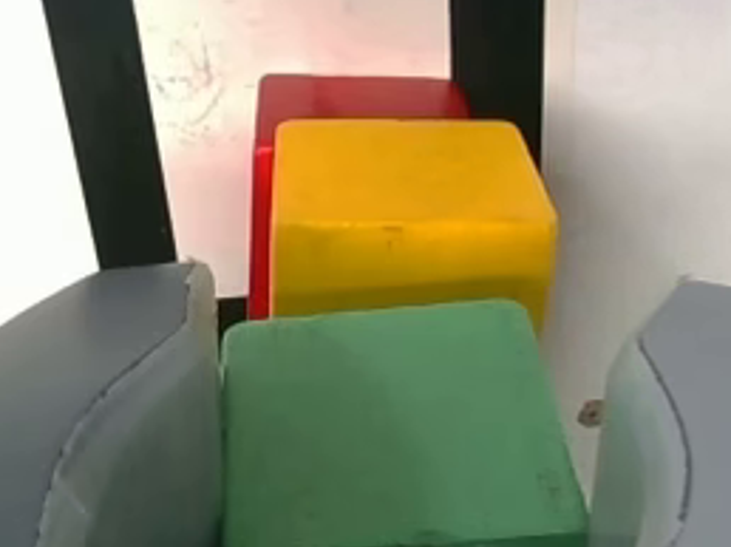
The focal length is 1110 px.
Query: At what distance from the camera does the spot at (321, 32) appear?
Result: 224 mm.
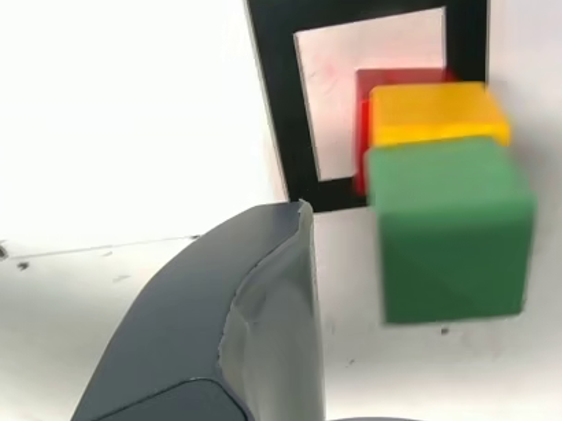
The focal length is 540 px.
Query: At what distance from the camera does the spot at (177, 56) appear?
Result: 239 mm.
